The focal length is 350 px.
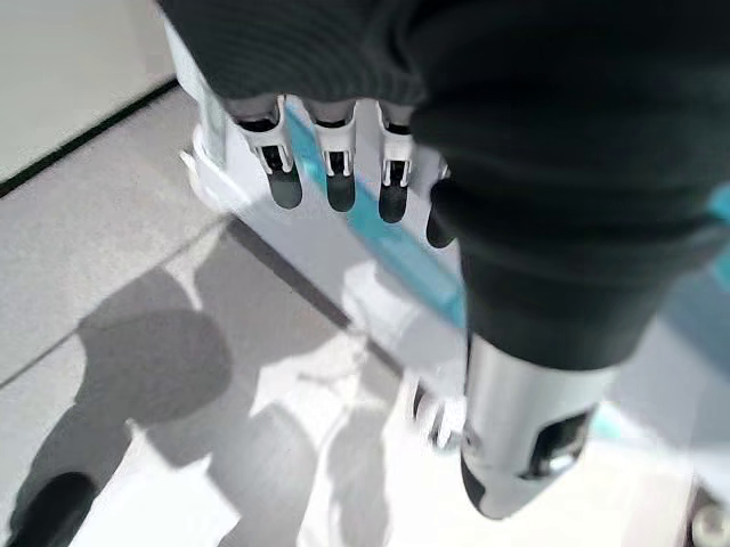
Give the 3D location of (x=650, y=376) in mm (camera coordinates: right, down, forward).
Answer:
(216, 57, 257)

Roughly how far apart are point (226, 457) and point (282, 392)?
0.432 ft

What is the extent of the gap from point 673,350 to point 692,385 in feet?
0.126

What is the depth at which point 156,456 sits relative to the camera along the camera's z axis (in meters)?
0.542

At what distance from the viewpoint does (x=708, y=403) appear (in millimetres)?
244

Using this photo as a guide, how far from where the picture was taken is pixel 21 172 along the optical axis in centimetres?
53.1

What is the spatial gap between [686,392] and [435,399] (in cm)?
39.8

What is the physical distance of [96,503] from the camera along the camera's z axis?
0.505 m

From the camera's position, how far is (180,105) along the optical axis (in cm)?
61.5

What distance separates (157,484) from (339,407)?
30.4 centimetres

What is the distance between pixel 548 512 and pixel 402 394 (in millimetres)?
463

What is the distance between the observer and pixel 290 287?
2.120 ft

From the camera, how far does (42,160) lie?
0.547 m

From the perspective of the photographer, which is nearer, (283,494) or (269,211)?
(269,211)

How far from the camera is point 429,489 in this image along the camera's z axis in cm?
70.3

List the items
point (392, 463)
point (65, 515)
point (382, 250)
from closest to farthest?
point (382, 250)
point (65, 515)
point (392, 463)

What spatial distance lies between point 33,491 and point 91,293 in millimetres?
282

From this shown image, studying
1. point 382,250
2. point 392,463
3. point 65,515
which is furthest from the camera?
point 392,463

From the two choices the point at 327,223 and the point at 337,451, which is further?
the point at 337,451

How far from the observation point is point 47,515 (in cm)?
46.3

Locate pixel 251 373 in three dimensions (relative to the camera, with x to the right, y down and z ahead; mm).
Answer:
(-182, 129, 607)

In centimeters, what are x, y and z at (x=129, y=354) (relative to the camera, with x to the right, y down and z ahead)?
(-35.2, 8.8, 54.9)

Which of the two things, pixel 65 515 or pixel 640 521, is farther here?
pixel 640 521
